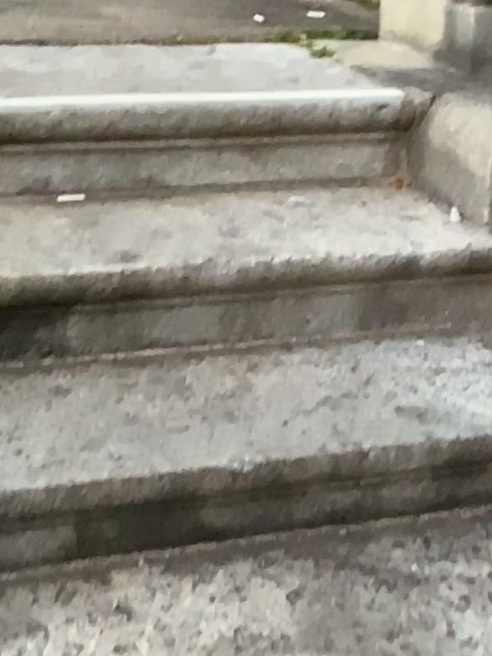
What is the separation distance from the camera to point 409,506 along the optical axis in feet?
5.47

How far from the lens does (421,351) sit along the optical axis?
1881 millimetres

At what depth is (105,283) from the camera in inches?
70.3

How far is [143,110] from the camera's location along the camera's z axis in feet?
6.69

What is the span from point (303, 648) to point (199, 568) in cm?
21

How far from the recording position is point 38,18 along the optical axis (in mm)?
3061

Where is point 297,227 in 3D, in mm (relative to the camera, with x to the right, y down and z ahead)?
(78, -149, 1960)

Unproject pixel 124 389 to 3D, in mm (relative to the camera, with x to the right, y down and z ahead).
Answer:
(-160, 81, 1742)

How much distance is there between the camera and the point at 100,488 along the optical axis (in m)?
1.51

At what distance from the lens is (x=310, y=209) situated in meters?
2.03

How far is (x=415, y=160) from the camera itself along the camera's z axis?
7.10 ft

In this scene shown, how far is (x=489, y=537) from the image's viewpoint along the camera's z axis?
5.46ft

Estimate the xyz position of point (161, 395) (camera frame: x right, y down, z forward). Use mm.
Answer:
(-110, 89, 1725)
